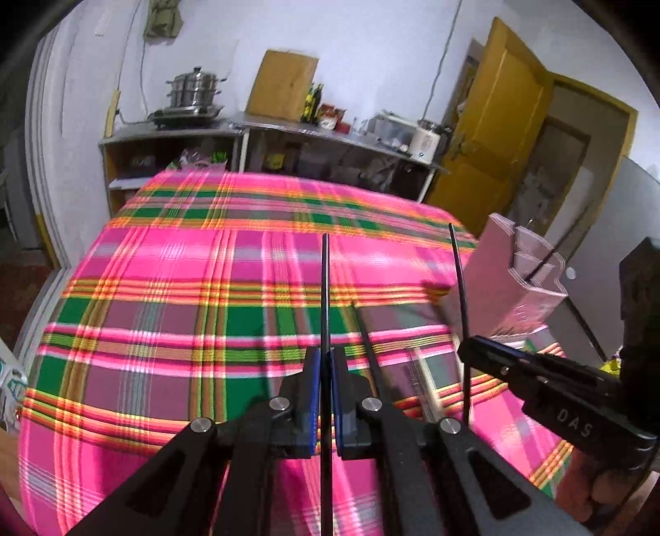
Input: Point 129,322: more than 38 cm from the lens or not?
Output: No
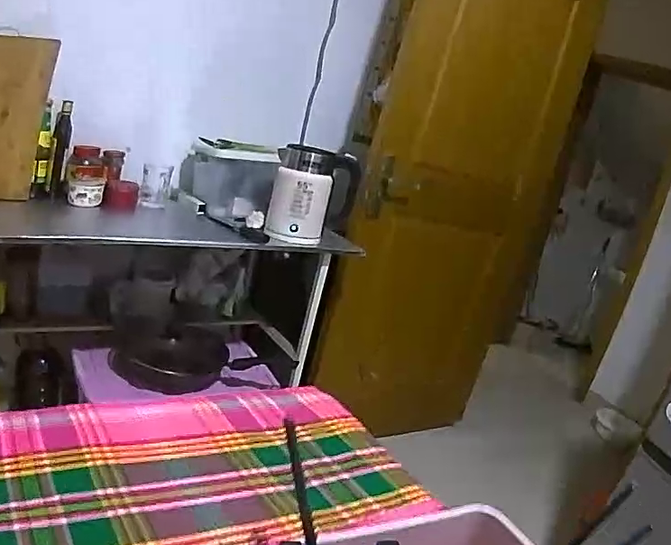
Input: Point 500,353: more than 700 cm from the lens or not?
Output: No
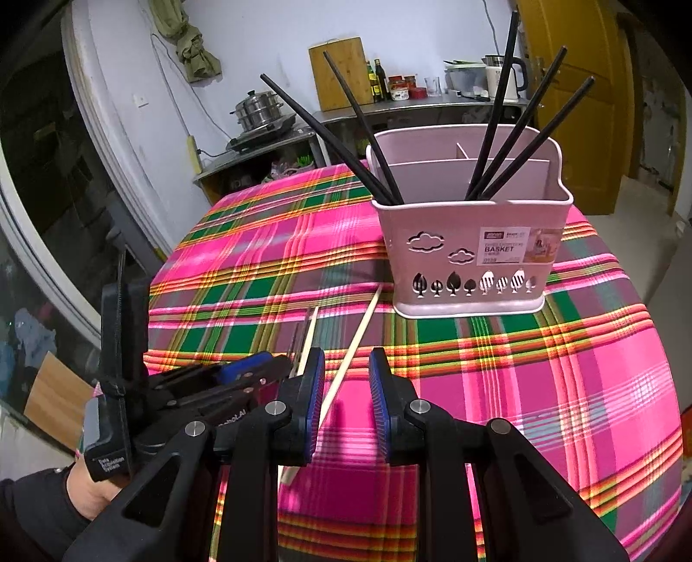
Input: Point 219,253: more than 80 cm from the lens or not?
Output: No
